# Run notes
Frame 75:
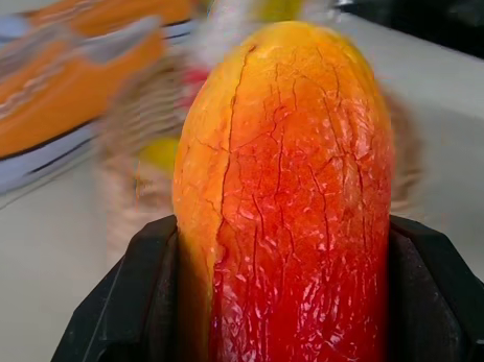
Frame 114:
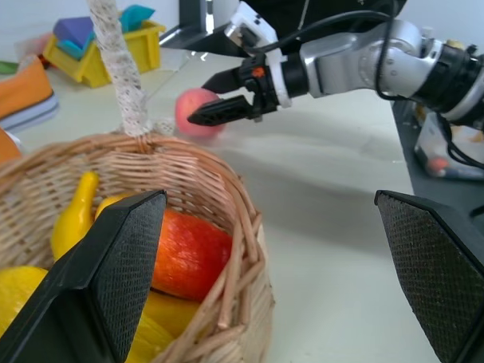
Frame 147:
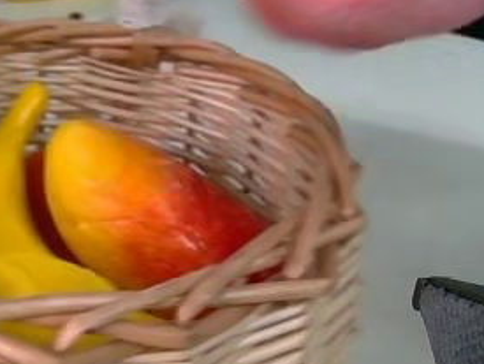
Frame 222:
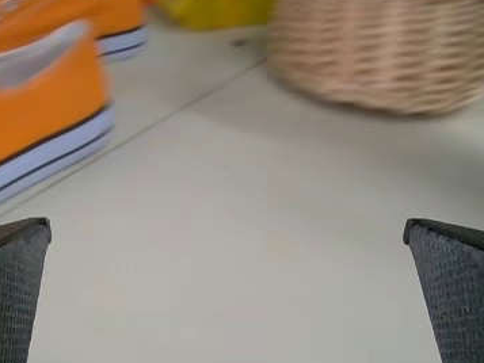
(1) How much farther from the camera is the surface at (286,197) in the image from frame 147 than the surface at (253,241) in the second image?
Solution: 0.10 m.
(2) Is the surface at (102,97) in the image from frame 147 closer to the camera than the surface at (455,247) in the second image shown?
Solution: No.
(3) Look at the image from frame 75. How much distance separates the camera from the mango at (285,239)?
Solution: 0.07 m.
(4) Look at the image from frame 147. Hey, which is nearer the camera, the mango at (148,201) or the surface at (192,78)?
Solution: The mango at (148,201).
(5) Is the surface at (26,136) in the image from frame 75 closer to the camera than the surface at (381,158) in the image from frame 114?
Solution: Yes.
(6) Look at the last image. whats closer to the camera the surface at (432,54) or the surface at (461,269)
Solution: The surface at (461,269).
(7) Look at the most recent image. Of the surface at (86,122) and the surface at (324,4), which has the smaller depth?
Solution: The surface at (86,122).
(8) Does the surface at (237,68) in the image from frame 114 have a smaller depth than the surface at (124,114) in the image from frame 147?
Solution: No.
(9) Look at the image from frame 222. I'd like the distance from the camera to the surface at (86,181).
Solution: 0.33 m.
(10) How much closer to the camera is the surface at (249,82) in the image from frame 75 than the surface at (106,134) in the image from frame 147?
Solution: 0.17 m.
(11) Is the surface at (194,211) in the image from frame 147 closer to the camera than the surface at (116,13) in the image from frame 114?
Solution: No.
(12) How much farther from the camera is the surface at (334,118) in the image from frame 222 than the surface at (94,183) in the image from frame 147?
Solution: 0.21 m.
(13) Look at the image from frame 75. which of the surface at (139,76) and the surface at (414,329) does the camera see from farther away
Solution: The surface at (139,76).
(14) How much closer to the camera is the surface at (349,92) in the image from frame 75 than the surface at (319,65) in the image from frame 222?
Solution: 0.37 m.
